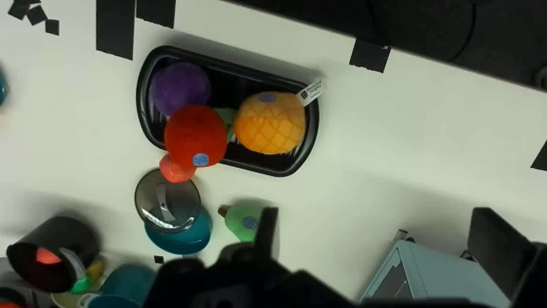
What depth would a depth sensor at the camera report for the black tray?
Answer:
500 millimetres.
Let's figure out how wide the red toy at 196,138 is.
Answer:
75 millimetres.
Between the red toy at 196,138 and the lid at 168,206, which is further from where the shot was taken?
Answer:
The lid.
